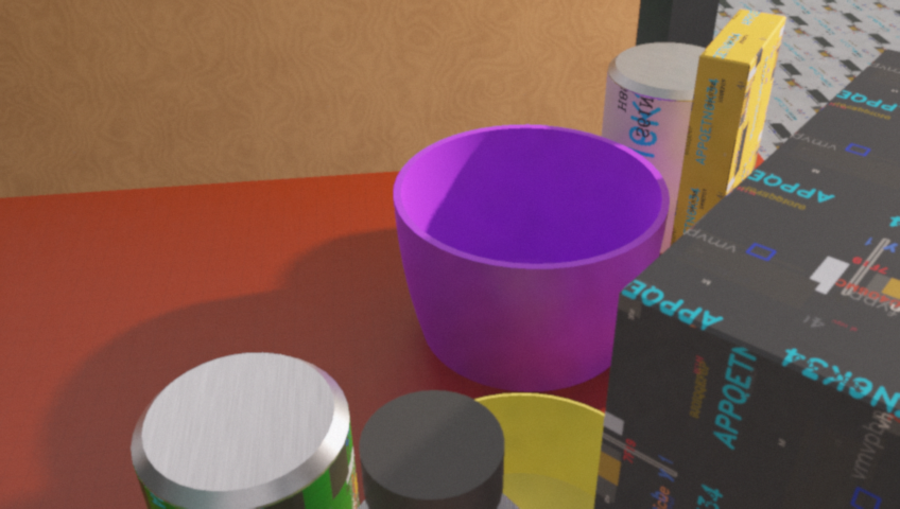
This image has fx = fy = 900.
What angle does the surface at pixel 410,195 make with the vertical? about 3 degrees
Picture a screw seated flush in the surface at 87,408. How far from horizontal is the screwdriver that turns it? about 90 degrees
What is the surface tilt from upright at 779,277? about 90 degrees
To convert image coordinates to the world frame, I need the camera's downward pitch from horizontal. about 35 degrees
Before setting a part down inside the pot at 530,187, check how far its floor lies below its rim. about 8 centimeters
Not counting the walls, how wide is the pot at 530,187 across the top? about 13 centimeters
